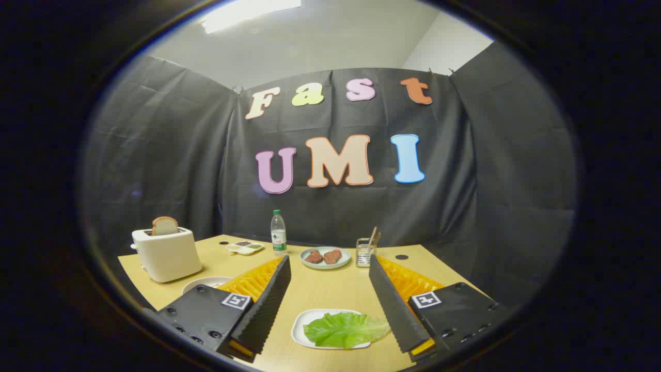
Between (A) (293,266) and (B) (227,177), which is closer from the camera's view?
(A) (293,266)

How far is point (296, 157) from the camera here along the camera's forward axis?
105.0cm

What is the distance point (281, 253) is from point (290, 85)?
1.390 m

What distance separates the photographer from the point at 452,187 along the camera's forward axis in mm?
828

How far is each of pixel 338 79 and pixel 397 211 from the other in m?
1.170

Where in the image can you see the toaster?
(166,254)

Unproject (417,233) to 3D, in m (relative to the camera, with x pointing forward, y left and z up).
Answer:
(0.855, -0.463, -0.263)

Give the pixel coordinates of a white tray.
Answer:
[299, 331]

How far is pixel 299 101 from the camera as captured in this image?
3.488 feet

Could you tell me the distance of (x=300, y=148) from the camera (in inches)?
41.18

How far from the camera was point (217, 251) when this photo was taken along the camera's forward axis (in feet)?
2.180

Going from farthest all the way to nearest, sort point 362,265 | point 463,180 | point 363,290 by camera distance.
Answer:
point 463,180 > point 362,265 > point 363,290

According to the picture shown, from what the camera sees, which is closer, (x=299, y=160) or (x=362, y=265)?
(x=362, y=265)

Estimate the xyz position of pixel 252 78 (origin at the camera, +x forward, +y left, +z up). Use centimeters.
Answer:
(119.7, 86.6, 136.4)

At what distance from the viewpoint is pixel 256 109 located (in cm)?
113.2

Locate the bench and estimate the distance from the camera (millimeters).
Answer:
[330, 289], 441 millimeters

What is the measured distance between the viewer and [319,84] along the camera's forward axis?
104.1 cm

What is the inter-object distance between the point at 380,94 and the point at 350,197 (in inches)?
33.33

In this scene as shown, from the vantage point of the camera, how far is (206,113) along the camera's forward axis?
89.7cm

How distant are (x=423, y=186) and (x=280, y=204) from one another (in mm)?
891
